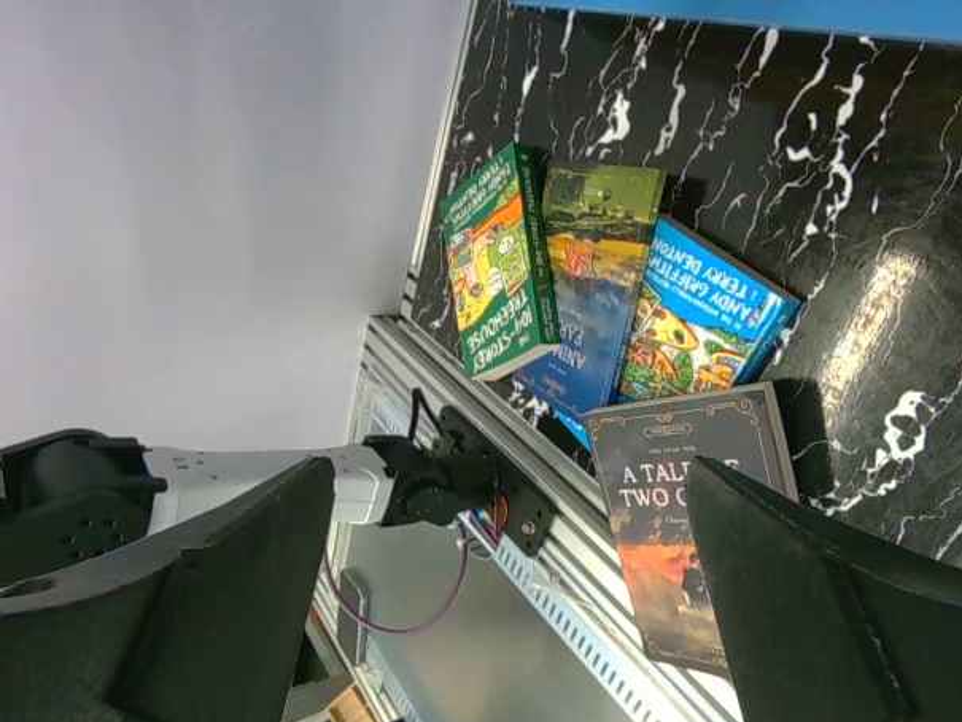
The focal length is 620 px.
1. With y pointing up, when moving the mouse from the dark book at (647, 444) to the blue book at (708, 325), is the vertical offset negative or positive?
positive
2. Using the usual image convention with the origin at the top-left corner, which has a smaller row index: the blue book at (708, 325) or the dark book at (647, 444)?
the blue book
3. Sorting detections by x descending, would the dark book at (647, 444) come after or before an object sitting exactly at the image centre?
before
